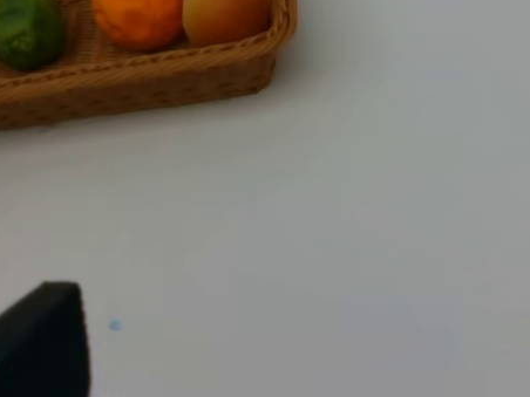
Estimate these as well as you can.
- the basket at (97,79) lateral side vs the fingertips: left
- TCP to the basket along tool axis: 37 centimeters
